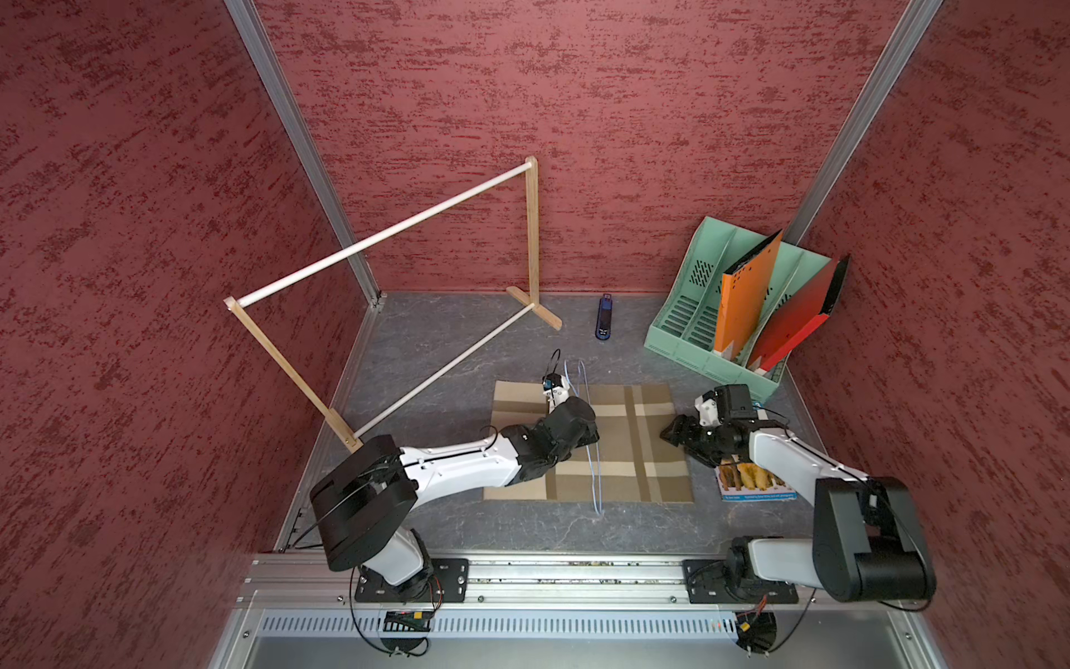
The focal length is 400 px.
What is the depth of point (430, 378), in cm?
101.6
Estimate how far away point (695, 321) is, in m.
1.160
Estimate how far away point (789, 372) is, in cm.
112.1
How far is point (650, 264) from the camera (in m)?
1.187
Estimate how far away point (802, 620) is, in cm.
71.3
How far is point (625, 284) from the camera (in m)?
1.247
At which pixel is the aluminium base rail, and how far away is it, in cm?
(655, 583), 76.7 cm
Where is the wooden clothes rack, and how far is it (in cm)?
(533, 237), 99.2 cm
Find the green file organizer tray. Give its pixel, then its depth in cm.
(685, 320), 116.6 cm
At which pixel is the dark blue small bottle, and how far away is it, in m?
(605, 315), 1.172 m
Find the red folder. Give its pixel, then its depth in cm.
(812, 305), 78.9 cm
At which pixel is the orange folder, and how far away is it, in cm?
(743, 290), 86.2 cm
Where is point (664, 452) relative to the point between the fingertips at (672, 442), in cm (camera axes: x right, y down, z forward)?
-2.4, 1.6, -2.2
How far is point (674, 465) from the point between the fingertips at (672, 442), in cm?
5.1
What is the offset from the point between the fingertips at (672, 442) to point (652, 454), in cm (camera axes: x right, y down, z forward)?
-4.7, 2.3, -0.7
